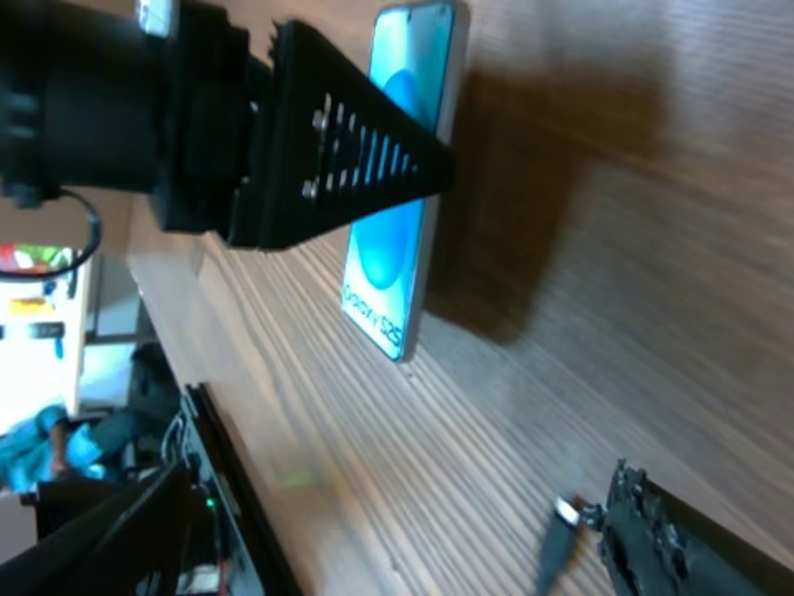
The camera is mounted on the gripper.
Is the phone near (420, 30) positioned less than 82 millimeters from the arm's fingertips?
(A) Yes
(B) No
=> B
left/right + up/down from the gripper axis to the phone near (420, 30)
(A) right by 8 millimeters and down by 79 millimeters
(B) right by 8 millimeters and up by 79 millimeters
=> B
